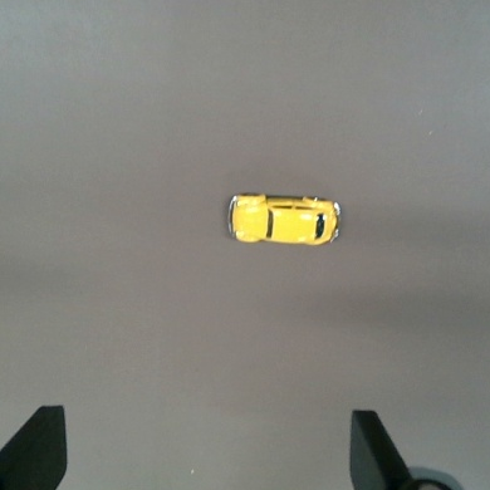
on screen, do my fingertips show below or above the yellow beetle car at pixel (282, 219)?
Below.

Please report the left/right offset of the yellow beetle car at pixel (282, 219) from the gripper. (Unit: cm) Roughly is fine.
5 cm right.

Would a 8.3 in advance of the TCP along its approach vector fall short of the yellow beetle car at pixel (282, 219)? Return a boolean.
True

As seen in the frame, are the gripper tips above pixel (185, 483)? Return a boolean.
True.

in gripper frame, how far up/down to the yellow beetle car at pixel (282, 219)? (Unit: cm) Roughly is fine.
5 cm up.

